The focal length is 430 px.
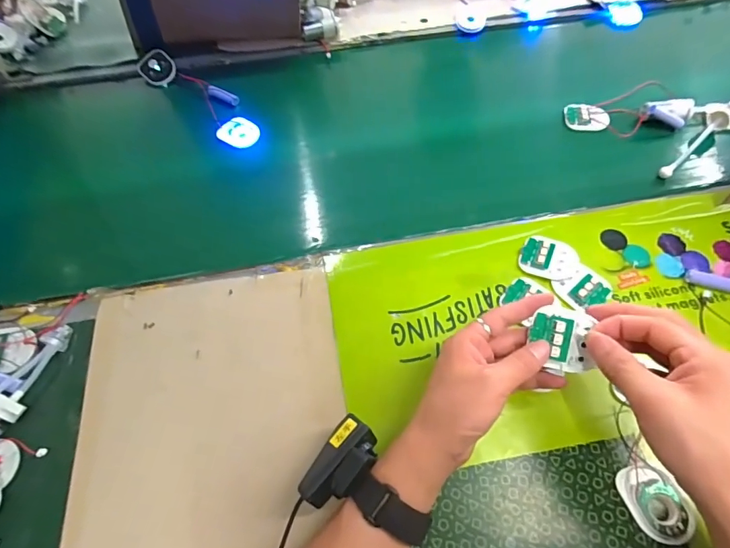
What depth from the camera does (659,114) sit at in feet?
1.925

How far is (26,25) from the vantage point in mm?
732

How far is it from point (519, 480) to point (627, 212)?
33.6 cm

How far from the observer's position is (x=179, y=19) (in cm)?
67.5

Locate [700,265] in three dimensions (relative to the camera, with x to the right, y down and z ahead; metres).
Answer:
(0.362, -0.009, 0.466)

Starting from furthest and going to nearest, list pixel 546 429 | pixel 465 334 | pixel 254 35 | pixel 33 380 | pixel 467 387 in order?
pixel 254 35
pixel 33 380
pixel 546 429
pixel 465 334
pixel 467 387

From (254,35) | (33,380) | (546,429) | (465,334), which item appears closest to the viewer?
(465,334)

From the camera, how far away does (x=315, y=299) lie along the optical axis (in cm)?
46.2

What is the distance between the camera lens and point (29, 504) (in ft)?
1.260

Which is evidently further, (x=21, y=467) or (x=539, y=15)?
(x=539, y=15)

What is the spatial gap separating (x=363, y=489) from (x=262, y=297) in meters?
0.230

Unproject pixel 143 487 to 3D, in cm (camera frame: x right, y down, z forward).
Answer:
(-20.1, 19.4, 39.2)

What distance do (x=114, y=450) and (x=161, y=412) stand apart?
0.049 meters

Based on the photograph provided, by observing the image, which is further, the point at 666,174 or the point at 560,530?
the point at 666,174

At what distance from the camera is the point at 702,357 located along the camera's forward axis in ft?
0.908

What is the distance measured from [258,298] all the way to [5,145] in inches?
22.35

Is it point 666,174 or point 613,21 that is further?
point 613,21

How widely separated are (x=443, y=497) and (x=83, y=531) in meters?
0.310

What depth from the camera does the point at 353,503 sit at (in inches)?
12.23

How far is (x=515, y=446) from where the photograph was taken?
0.382 meters

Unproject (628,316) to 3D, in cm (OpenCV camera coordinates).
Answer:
(19.4, 3.2, 31.9)

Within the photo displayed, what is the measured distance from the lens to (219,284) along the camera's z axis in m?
0.477

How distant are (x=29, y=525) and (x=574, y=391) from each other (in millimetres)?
498
